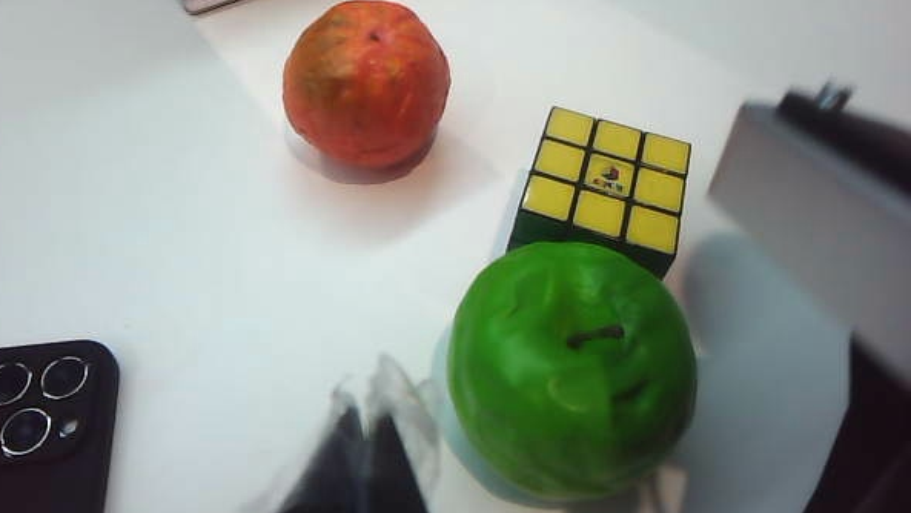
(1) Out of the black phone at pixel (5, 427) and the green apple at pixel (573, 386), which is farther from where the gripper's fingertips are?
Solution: The black phone
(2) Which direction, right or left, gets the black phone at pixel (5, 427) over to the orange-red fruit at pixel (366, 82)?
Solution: Right
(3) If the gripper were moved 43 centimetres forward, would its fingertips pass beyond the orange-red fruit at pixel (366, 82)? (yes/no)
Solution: Yes
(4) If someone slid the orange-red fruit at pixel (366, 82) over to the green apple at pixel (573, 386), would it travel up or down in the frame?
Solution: Down
